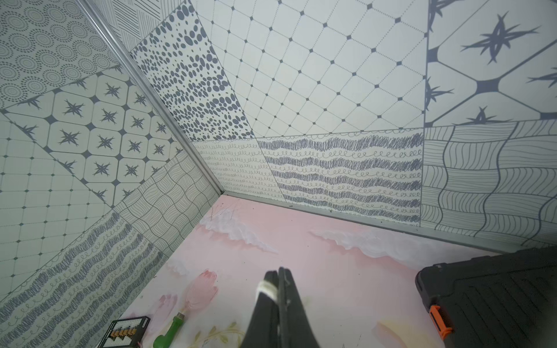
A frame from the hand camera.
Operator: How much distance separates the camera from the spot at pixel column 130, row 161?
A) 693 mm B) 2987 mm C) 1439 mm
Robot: A
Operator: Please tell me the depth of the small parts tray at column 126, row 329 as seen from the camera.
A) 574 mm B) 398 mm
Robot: A
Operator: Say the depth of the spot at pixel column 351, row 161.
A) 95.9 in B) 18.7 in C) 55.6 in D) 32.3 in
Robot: B
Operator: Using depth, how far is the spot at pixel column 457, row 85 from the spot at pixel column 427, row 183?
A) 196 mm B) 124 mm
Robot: A
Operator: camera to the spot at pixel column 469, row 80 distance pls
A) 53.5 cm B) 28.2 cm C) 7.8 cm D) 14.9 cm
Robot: B
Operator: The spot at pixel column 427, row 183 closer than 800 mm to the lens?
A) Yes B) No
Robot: A
